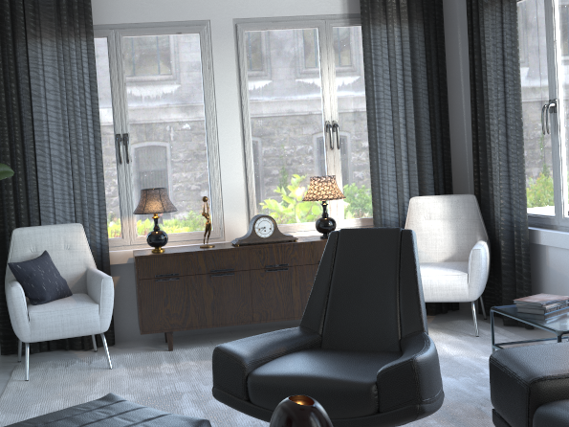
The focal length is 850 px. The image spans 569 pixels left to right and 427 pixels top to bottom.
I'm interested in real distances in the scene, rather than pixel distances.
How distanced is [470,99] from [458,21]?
0.64m

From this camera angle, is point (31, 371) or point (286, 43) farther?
point (286, 43)

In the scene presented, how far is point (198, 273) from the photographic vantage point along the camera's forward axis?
5171mm

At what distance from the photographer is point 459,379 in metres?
4.21

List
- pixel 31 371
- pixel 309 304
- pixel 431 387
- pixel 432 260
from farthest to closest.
pixel 432 260 > pixel 31 371 > pixel 309 304 > pixel 431 387

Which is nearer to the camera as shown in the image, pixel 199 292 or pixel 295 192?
pixel 199 292

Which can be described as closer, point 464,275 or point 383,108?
point 464,275

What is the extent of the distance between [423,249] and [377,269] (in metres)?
2.22

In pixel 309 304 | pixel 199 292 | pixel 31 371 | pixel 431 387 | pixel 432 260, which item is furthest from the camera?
pixel 432 260

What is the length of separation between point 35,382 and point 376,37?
3086mm

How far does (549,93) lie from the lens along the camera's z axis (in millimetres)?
5035

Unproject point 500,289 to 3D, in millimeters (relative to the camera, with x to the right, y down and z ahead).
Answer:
(1397, 492, 5592)

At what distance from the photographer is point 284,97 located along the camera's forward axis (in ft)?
18.9

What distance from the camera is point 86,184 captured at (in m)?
5.35

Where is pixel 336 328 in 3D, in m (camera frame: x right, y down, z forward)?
(0.21, 0.48, 3.54)

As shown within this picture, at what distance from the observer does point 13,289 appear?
461 cm

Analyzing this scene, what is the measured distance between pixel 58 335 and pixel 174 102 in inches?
69.3

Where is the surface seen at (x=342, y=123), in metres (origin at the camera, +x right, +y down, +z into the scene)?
(0.40, -0.61, 5.85)

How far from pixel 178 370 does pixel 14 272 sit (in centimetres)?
112

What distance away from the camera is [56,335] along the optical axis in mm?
4711

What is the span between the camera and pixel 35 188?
17.4ft

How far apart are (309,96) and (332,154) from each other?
1.40 feet

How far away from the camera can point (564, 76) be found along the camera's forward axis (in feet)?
16.1
